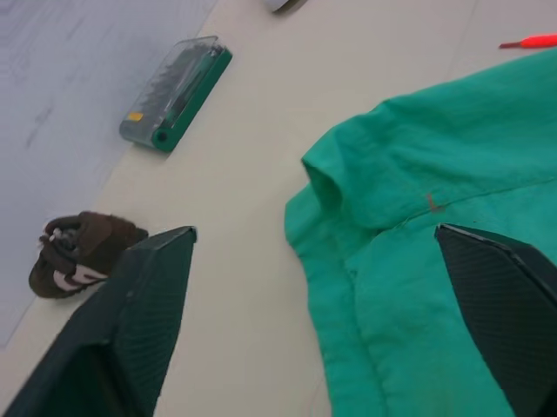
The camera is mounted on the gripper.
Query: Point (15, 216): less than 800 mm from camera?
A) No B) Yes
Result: B)
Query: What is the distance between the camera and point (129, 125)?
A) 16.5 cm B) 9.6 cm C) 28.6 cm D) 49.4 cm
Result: D)
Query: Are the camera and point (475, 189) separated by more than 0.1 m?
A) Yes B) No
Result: A)
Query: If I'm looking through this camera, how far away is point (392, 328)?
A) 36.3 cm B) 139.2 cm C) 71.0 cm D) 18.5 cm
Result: D)
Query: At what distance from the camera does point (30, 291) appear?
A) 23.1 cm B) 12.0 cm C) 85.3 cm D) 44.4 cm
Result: D)
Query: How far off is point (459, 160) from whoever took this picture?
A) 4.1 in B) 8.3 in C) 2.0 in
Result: B)
